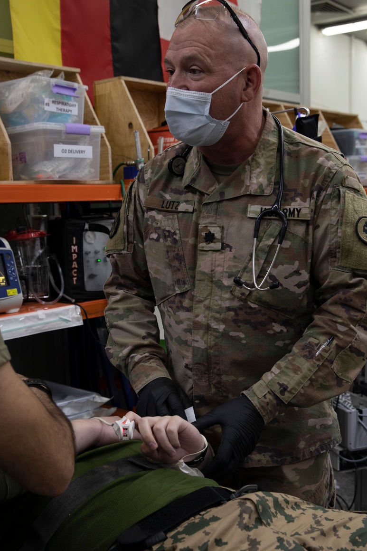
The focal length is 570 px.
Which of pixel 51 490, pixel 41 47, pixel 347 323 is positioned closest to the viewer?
pixel 51 490

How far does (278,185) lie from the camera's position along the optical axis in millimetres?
1511

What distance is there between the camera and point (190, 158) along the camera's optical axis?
1.67 m

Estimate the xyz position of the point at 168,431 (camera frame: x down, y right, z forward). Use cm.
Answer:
(35, -3, 126)

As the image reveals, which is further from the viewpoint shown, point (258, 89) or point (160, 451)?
point (258, 89)

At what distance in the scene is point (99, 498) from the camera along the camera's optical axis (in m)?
1.17

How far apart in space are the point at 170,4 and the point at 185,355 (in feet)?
10.3

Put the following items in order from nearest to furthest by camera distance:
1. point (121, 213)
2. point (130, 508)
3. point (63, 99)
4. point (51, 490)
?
1. point (51, 490)
2. point (130, 508)
3. point (121, 213)
4. point (63, 99)

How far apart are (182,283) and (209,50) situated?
0.60m

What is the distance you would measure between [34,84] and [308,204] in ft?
5.12

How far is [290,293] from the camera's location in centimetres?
147

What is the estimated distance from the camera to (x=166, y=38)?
3931 mm

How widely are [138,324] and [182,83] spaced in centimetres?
67

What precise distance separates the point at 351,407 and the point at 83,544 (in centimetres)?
168

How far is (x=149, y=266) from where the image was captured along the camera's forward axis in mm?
1653

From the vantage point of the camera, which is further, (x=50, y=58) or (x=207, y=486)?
(x=50, y=58)

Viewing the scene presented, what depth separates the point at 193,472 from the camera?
134 cm

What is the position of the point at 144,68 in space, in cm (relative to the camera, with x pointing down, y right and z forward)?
(-137, -26, 387)

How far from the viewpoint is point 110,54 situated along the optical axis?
3.65 metres

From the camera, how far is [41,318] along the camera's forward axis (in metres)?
2.36

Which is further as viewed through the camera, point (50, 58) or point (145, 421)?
point (50, 58)

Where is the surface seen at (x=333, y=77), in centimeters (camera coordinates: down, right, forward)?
(-365, 278, 1068)

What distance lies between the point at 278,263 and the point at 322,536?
675 millimetres
